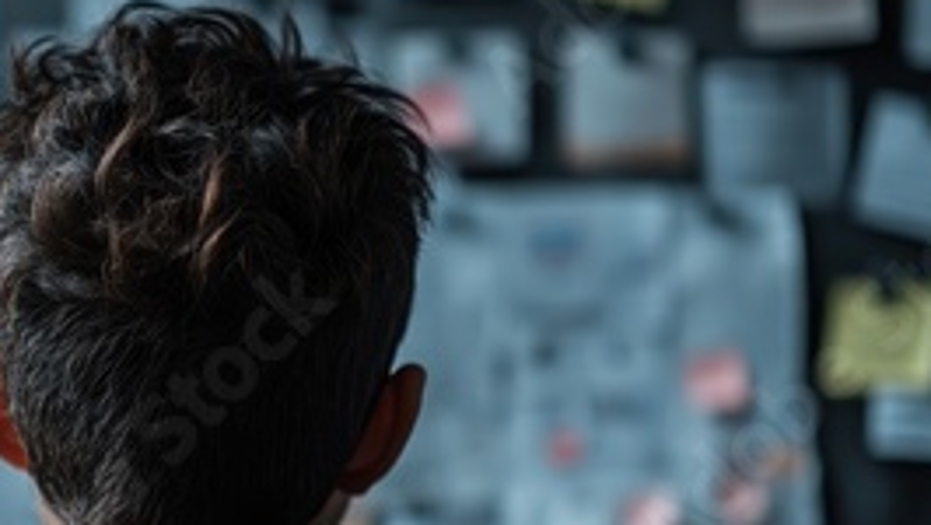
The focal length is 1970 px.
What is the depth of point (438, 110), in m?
1.846
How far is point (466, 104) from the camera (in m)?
1.850
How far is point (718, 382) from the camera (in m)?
1.846
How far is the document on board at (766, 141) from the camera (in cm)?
184.7
